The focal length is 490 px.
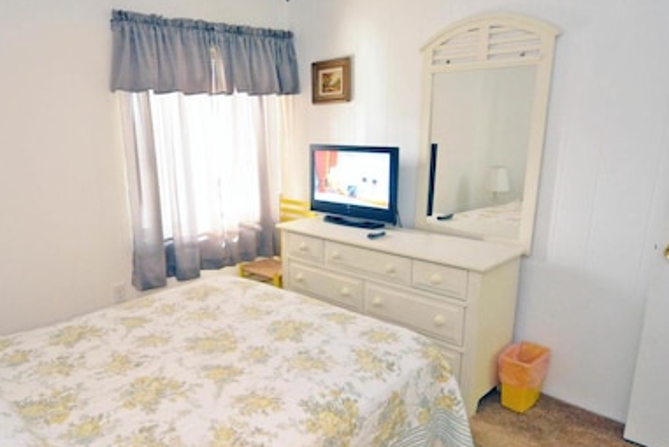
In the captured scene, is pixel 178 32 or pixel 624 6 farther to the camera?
pixel 178 32

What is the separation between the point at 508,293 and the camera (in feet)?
8.62

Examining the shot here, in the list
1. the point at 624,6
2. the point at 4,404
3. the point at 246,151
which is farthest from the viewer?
the point at 246,151

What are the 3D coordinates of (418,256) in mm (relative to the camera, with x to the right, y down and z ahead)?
(415, 176, 2520)

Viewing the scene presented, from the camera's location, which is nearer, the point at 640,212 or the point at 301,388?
the point at 301,388

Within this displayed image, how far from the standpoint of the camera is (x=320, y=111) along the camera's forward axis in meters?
3.55

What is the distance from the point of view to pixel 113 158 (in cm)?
280

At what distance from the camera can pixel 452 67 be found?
9.38ft

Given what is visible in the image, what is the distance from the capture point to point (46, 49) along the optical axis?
247 centimetres

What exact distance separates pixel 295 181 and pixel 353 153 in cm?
76

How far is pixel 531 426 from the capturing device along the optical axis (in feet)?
8.03

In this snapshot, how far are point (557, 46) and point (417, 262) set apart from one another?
1.23m

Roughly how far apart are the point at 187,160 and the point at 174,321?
141 cm

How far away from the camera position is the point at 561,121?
99.9 inches

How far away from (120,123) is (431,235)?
195cm

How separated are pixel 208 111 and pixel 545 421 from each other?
265 cm

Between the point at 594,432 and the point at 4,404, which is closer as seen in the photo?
the point at 4,404

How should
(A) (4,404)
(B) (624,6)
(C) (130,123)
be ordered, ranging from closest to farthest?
(A) (4,404), (B) (624,6), (C) (130,123)

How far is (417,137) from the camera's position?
309 cm

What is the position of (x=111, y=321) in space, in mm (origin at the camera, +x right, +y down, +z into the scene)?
(-939, 413, 1938)

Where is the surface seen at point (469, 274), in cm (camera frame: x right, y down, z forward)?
(63, 25, 237)

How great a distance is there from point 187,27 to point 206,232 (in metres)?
1.29

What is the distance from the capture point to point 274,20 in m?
3.55
